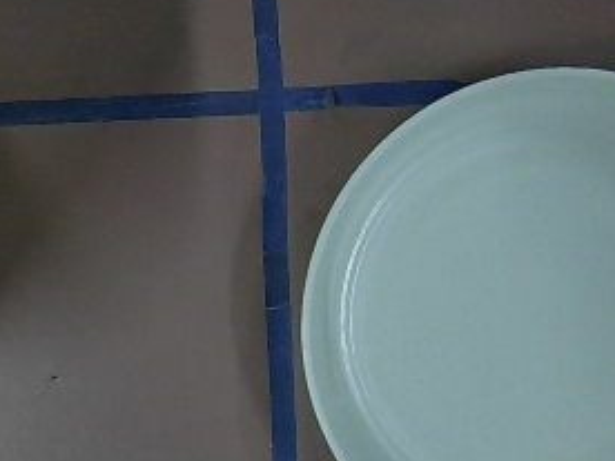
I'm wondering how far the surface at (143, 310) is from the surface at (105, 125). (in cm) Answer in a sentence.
The surface at (105, 125) and the surface at (143, 310) sit about 7.8 centimetres from each other.
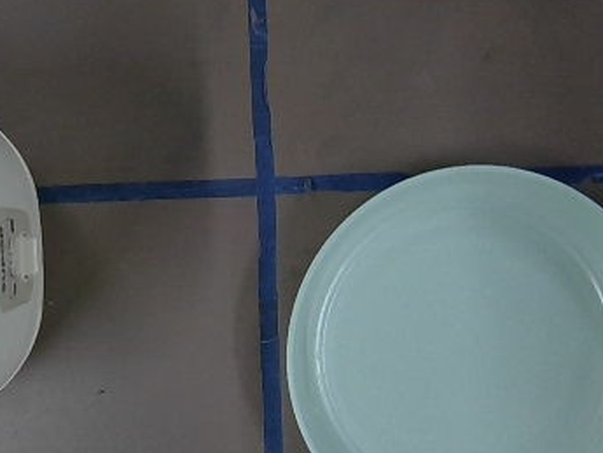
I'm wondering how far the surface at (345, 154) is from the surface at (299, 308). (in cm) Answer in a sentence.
The surface at (299, 308) and the surface at (345, 154) sit about 9.0 centimetres from each other.
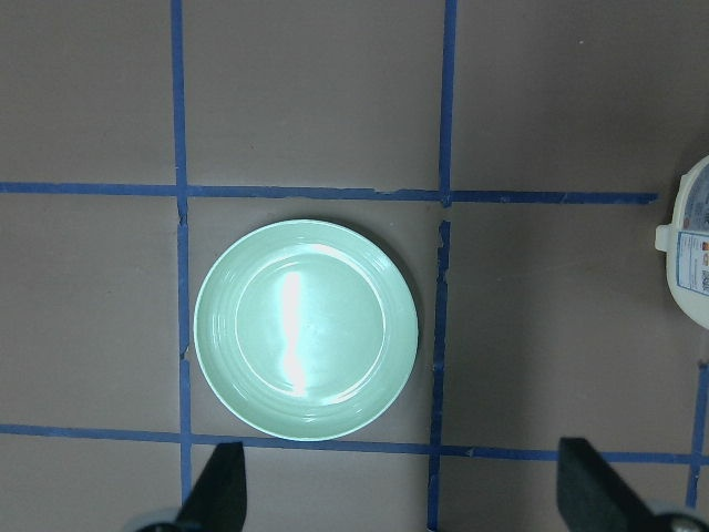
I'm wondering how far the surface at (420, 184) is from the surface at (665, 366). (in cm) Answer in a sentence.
The surface at (665, 366) and the surface at (420, 184) sit about 28.2 centimetres from each other.
